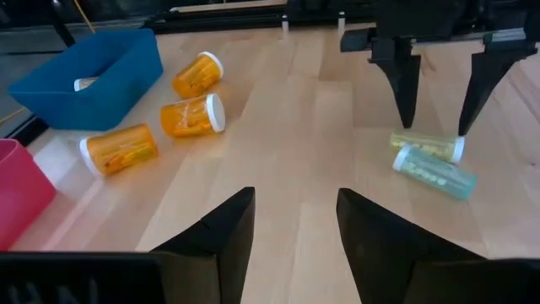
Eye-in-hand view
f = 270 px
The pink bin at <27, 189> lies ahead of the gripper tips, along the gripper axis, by 15 cm.
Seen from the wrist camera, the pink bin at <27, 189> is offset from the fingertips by 26 cm left.
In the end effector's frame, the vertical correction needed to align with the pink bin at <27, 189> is 7 cm down.
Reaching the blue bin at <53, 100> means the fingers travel 29 cm left, 0 cm up and 25 cm forward.
